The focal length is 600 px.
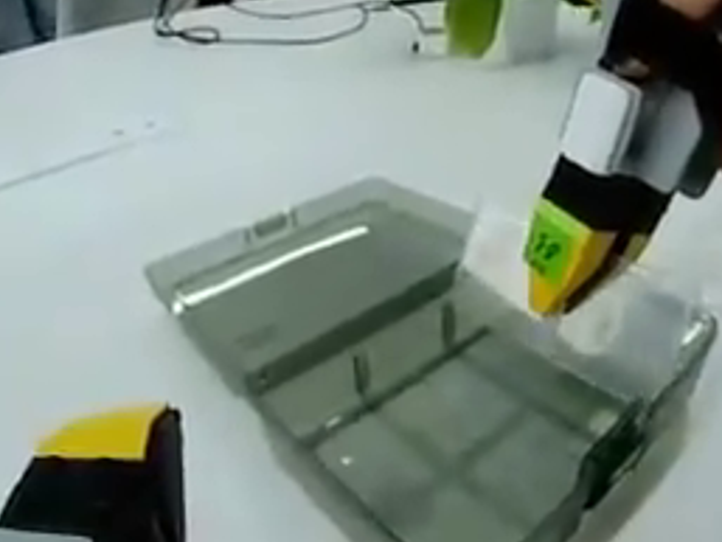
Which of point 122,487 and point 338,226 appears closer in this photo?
point 122,487

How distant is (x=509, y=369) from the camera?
0.277 m

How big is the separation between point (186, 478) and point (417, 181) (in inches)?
11.34

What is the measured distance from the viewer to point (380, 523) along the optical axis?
0.168 metres

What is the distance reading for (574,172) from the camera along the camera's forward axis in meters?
0.188

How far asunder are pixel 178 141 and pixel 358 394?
35.7 cm

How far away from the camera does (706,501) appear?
0.655 feet

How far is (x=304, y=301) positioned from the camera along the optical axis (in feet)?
0.945

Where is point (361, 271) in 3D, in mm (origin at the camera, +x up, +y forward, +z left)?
(0, 309, 0)

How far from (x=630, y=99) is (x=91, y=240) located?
361 millimetres

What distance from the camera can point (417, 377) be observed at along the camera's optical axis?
0.278 metres

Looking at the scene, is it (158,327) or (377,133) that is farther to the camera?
(377,133)

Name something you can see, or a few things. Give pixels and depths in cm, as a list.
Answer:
- box [400,439]: 24.9 cm

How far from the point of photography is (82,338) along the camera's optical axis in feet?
1.015

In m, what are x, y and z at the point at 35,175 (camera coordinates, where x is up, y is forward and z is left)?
(0.069, 0.480, 0.302)

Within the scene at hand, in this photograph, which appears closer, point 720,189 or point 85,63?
point 720,189

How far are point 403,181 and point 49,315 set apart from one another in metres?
0.274

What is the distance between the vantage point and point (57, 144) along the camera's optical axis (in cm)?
53.5
